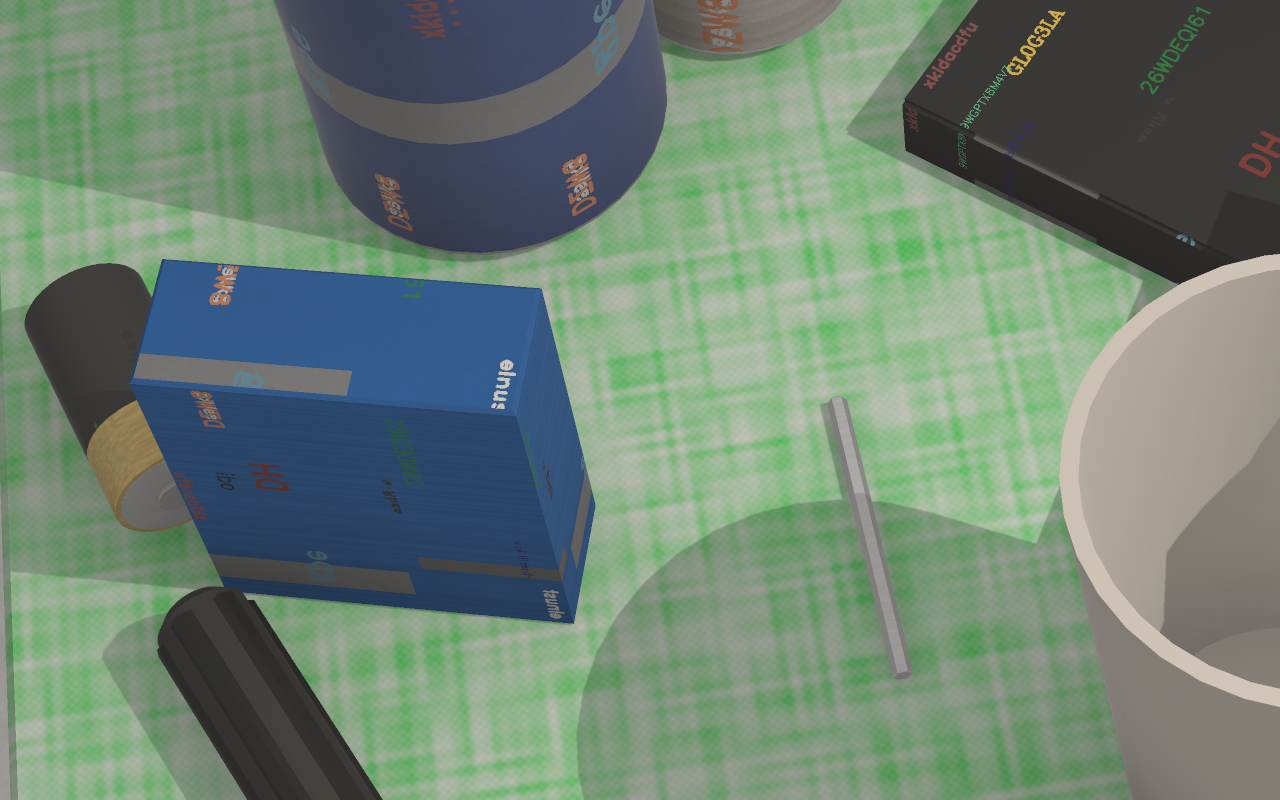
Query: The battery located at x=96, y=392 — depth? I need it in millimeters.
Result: 669
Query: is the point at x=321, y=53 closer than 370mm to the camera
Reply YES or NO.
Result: NO
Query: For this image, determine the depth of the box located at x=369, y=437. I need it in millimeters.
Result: 605
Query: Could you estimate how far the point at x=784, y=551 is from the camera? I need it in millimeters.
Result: 663
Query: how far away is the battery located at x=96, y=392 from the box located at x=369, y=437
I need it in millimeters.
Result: 88
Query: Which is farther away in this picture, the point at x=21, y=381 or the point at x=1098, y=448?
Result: point at x=21, y=381
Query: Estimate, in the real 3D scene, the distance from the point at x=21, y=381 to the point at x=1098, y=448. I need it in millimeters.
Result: 251
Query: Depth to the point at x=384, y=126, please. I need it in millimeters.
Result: 665
